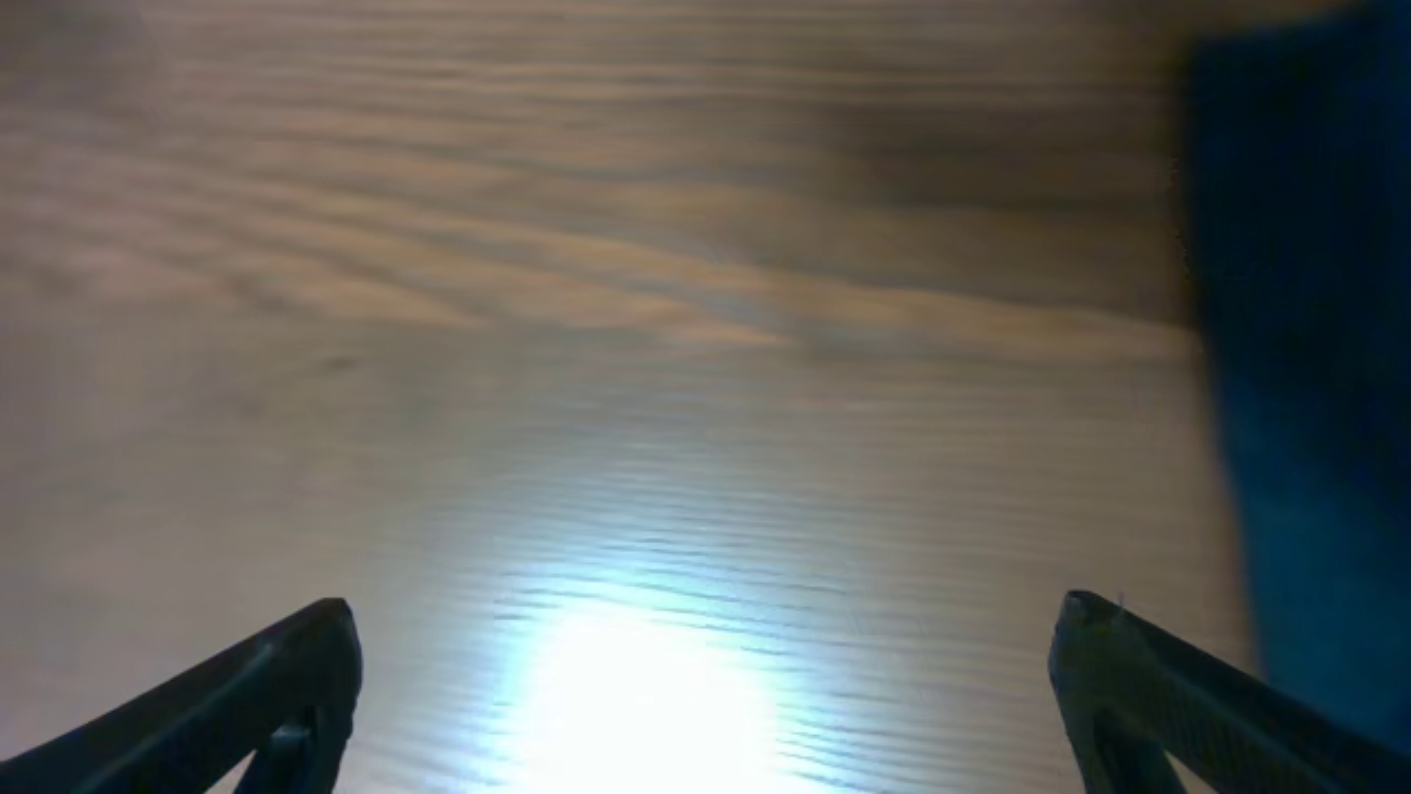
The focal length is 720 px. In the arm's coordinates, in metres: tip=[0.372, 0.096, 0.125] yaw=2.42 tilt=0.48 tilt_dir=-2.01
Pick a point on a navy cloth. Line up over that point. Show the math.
Navy cloth: at (1295, 157)
Where the gripper would land: (763, 514)
Gap right in the picture ~ 0.151 m
Gap up in the picture ~ 0.104 m
Picture right, in the arm's axes = (cos(yaw), sin(yaw)) = (cos(2.42), sin(2.42)) = (-0.751, 0.661)
Picture up, in the arm's axes = (-sin(yaw), cos(yaw)) = (-0.661, -0.751)
Move = gap right * picture right + gap up * picture up = 0.151 * (-0.751, 0.661) + 0.104 * (-0.661, -0.751) = (-0.182, 0.022) m
New position = tip + move = (0.372, 0.096) + (-0.182, 0.022) = (0.190, 0.118) m
Length of the move = sqrt((-0.182)**2 + 0.022**2) = 0.183 m
Lined up before moving (within 0.02 m)? 0.183 >= 0.02, so no
